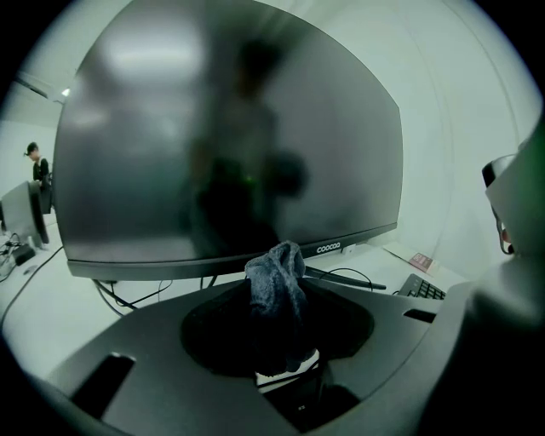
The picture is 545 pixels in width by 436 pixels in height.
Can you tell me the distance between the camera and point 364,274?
0.270m

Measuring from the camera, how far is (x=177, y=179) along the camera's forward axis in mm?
85

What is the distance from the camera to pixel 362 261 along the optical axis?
319 mm

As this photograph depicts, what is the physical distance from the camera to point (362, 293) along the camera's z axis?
0.060 metres

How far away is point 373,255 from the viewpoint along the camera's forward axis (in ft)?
1.114

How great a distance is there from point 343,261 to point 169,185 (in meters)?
0.392

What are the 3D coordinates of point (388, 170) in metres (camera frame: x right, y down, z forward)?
(0.241, -0.098, 0.205)

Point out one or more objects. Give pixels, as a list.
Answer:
- dark grey cloth (277, 281)

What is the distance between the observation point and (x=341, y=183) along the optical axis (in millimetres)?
156

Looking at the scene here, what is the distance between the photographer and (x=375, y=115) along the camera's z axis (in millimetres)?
157

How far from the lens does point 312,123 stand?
0.389ft

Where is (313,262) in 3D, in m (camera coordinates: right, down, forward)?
(0.106, 0.117, 0.314)
